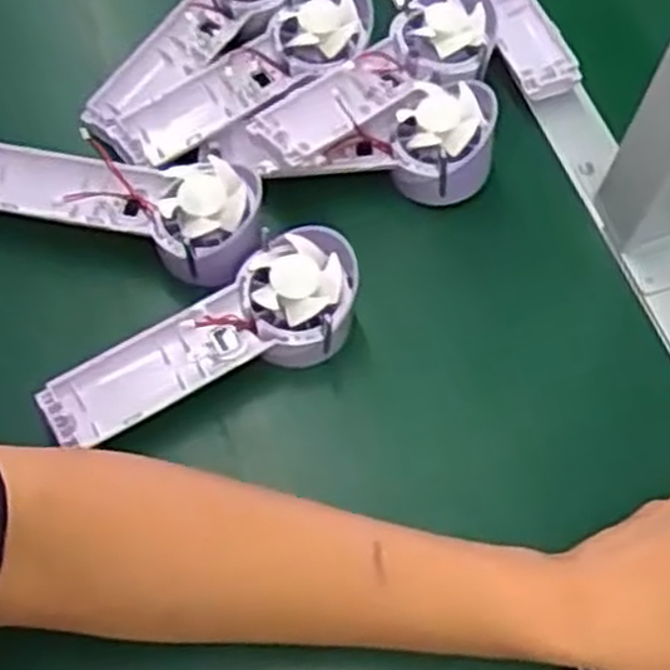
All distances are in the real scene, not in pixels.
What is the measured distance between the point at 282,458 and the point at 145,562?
158mm

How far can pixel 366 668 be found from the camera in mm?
457

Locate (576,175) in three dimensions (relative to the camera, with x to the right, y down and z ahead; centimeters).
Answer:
(14.9, -9.8, 58.7)

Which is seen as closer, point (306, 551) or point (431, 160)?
point (306, 551)

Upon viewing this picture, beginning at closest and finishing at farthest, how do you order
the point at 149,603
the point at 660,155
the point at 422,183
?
the point at 149,603 → the point at 660,155 → the point at 422,183

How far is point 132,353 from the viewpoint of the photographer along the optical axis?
495mm

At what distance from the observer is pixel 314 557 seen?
1.276ft

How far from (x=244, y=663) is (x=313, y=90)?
31.1 centimetres

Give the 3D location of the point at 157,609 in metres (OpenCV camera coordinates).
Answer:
(-0.072, 0.112, 0.387)

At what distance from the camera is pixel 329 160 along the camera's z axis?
555 millimetres

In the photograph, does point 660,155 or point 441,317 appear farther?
point 441,317

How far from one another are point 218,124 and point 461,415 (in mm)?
223

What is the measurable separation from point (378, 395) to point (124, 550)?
8.45 inches

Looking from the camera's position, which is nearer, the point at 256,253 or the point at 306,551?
the point at 306,551

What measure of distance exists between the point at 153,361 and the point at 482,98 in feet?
0.779

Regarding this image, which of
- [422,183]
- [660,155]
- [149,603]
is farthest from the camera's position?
[422,183]

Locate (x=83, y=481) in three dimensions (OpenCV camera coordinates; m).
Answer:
(-0.102, 0.060, 0.387)

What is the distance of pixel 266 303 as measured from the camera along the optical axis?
1.618 feet

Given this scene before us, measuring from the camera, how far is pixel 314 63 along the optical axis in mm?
565

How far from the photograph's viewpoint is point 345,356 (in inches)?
21.60

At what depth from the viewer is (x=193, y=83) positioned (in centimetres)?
56.4

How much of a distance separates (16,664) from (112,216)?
0.235 meters

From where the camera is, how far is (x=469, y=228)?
0.588 m
